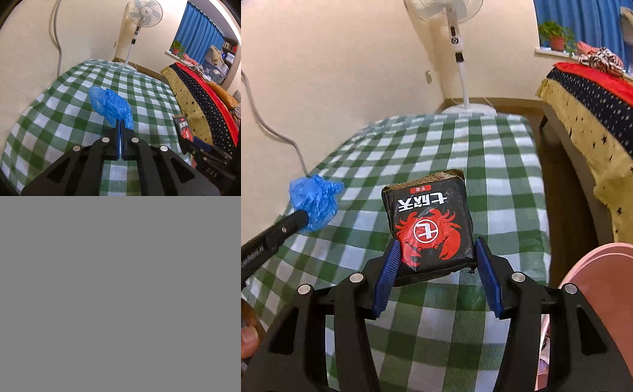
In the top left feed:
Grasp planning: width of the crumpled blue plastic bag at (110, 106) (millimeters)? Approximately 41 millimeters.
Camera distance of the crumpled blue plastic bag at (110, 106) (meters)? Approximately 0.125 meters.
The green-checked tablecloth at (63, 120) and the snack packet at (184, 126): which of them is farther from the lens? It would be the green-checked tablecloth.
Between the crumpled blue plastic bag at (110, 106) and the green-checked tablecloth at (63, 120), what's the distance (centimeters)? I get 12.6 centimeters.
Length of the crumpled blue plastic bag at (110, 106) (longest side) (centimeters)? Roughly 9.1 centimeters at its longest.
